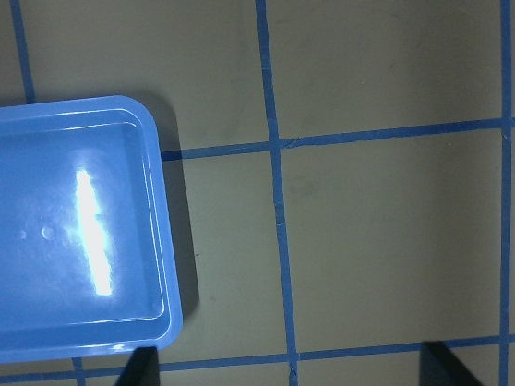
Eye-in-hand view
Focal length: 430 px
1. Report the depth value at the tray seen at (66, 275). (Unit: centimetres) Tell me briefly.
About 47.1cm from the camera.
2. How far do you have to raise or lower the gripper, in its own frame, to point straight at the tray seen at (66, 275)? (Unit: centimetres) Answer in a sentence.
You'd move 6.0cm down.
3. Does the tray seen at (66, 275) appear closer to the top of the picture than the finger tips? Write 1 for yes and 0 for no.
1.
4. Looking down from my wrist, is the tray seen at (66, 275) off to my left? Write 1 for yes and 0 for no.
1
